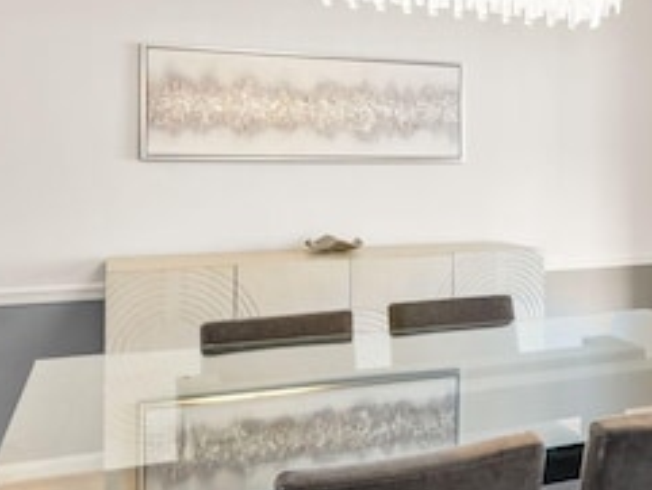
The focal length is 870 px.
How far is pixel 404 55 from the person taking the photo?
4.20m

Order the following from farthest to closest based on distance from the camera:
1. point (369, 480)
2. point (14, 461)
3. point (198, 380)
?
1. point (198, 380)
2. point (14, 461)
3. point (369, 480)

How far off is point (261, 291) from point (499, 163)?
1.49m

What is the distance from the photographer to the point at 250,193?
408 cm

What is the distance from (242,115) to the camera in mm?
4022

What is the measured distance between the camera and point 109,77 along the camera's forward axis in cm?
393

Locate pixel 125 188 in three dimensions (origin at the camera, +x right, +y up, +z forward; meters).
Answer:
(-0.84, 0.26, 3.95)

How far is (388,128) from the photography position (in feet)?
13.7

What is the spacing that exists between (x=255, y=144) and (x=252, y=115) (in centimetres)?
14

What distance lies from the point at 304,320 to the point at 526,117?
2015 millimetres

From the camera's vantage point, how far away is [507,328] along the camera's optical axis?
10.3ft

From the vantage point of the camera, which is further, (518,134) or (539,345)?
(518,134)

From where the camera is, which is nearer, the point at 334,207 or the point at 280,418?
the point at 280,418

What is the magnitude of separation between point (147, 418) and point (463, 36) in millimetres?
2748

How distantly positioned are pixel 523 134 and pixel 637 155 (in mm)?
743

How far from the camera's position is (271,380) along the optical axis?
253 centimetres

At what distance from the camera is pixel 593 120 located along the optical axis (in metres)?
4.55

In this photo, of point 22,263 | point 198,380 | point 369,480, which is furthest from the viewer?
point 22,263

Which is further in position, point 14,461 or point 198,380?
point 198,380

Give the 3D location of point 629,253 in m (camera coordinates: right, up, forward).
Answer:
(1.70, -0.05, 4.66)

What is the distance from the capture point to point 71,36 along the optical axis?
12.7 feet

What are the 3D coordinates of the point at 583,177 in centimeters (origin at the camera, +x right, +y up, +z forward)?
(140, 37, 456)

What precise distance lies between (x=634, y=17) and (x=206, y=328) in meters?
3.07
